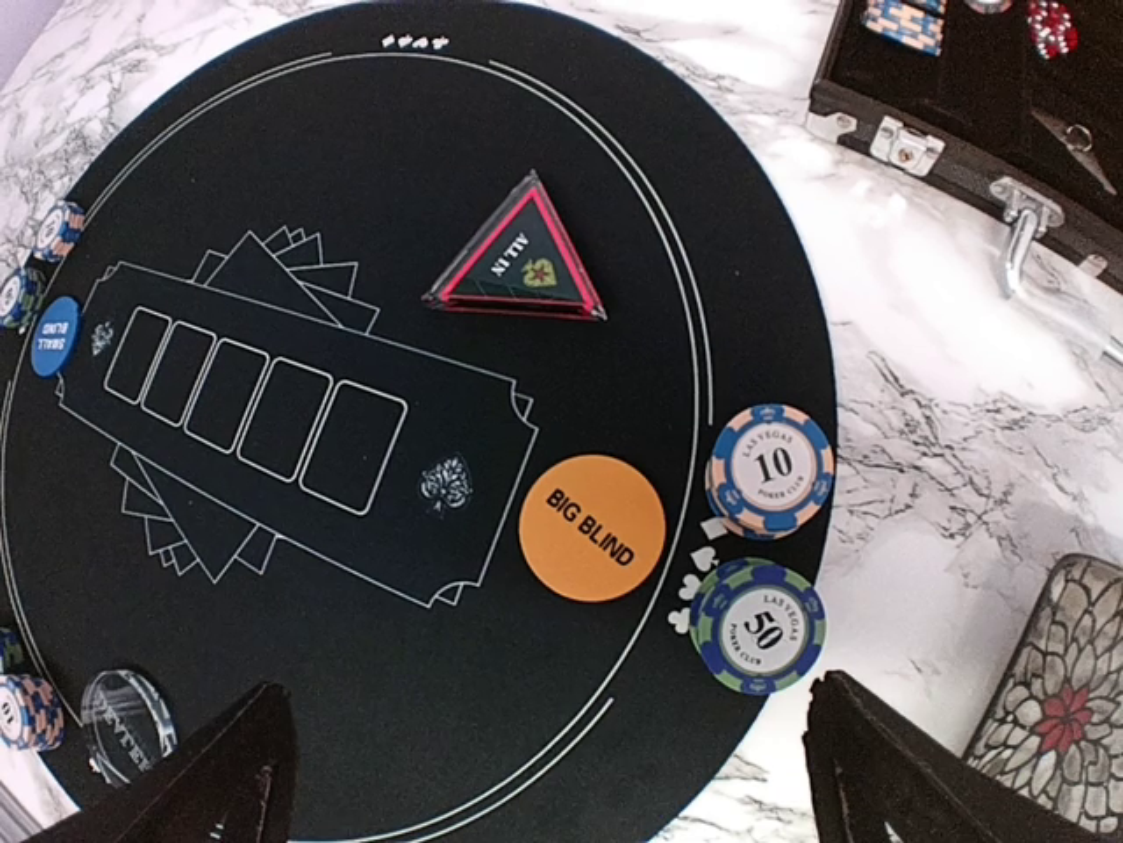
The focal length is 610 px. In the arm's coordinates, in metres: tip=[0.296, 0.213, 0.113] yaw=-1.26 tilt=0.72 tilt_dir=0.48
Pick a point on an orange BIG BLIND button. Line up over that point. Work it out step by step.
Orange BIG BLIND button: at (590, 522)
Spot straight below the gripper: (598, 649)
Gap right in the picture ≈ -0.001 m
Gap up in the picture ≈ 0.043 m
Picture right, in the arm's axes = (cos(yaw), sin(yaw)) = (cos(-1.26), sin(-1.26)) = (0.306, -0.952)
Picture up, in the arm's axes = (-sin(yaw), cos(yaw)) = (0.952, 0.306)
Move = gap right · picture right + gap up · picture up = -0.001 · (0.306, -0.952) + 0.043 · (0.952, 0.306) = (0.041, 0.014) m
Goal = tip + move = (0.296, 0.213) + (0.041, 0.014) = (0.337, 0.227) m
Distance to move = √(0.041² + 0.014²) = 0.043 m
Lined up already (within 0.02 m)? 0.043 ≥ 0.02, so no
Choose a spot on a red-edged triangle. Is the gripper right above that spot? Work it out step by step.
Red-edged triangle: at (520, 264)
Spot straight below the gripper: (598, 649)
Gap right in the picture ≈ -0.024 m
Gap up in the picture ≈ 0.139 m
Picture right, in the arm's axes = (cos(yaw), sin(yaw)) = (cos(-1.26), sin(-1.26)) = (0.306, -0.952)
Picture up, in the arm's axes = (-sin(yaw), cos(yaw)) = (0.952, 0.306)
Move = gap right · picture right + gap up · picture up = -0.024 · (0.306, -0.952) + 0.139 · (0.952, 0.306) = (0.125, 0.065) m
Goal = tip + move = (0.296, 0.213) + (0.125, 0.065) = (0.421, 0.278) m
Distance to move = √(0.125² + 0.065²) = 0.141 m
Lined up (within 0.02 m)? 0.141 ≥ 0.02, so no
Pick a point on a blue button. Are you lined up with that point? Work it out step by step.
Blue button: at (57, 334)
Spot straight below the gripper: (598, 649)
Gap right in the picture ≈ -0.300 m
Gap up in the picture ≈ 0.145 m
Picture right, in the arm's axes = (cos(yaw), sin(yaw)) = (cos(-1.26), sin(-1.26)) = (0.306, -0.952)
Picture up, in the arm's axes = (-sin(yaw), cos(yaw)) = (0.952, 0.306)
Move = gap right · picture right + gap up · picture up = -0.300 · (0.306, -0.952) + 0.145 · (0.952, 0.306) = (0.046, 0.330) m
Goal = tip + move = (0.296, 0.213) + (0.046, 0.330) = (0.342, 0.543) m
Distance to move = √(0.046² + 0.330²) = 0.333 m
Lined up (within 0.02 m)? 0.333 ≥ 0.02, so no
